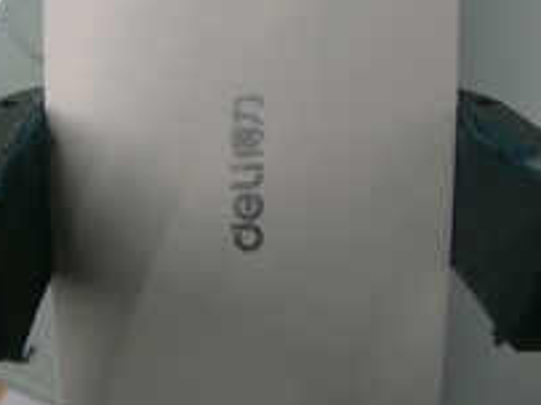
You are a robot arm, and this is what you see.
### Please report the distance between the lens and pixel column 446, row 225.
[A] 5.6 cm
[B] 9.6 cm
[B]

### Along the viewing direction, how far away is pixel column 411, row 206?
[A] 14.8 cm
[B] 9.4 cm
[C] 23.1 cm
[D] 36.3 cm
[B]

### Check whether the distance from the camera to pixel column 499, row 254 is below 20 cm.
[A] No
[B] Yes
[B]

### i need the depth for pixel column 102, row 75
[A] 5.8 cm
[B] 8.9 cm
[B]

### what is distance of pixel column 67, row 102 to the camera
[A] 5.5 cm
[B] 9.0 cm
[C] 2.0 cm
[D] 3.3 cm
[B]

